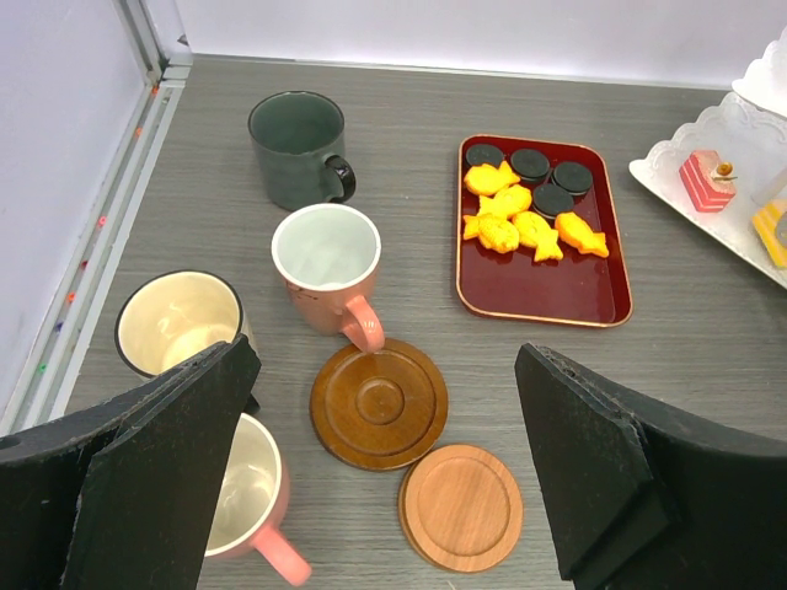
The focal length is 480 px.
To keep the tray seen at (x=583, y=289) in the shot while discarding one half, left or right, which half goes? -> left
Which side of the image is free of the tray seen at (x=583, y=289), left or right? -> left
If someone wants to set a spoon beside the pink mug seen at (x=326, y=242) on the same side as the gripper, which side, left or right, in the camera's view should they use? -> right
